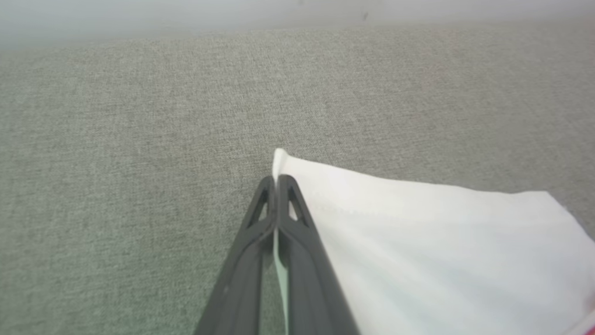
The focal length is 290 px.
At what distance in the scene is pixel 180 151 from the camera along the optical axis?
128 mm

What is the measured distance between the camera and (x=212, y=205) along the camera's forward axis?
0.116m

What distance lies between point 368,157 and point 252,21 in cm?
26.8

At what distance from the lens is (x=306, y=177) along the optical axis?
137mm

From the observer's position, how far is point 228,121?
143 mm

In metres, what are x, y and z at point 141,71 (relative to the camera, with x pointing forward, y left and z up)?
(0.154, 0.088, 0.055)

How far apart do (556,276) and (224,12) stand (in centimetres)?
35.1

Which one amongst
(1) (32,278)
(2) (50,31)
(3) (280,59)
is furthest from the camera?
(2) (50,31)

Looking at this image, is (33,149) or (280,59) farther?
(280,59)

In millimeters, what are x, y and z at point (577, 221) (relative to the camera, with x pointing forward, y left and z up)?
(150, -145, -28)

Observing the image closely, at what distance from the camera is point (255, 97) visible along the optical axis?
15.5 cm

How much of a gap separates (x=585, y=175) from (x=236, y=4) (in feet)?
1.081

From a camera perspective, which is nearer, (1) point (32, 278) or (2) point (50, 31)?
(1) point (32, 278)

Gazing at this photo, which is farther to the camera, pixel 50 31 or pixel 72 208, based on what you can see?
pixel 50 31

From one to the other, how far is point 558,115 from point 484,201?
106mm

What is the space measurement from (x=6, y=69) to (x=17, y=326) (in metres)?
0.138

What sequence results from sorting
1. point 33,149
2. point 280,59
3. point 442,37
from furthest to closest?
point 442,37
point 280,59
point 33,149

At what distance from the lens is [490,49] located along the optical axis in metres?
0.224

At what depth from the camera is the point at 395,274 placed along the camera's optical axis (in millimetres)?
119

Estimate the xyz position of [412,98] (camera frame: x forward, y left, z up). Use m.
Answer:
(0.173, -0.068, 0.041)

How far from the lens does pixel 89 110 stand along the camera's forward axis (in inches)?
5.20

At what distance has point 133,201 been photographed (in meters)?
0.110

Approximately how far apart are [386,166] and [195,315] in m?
0.107
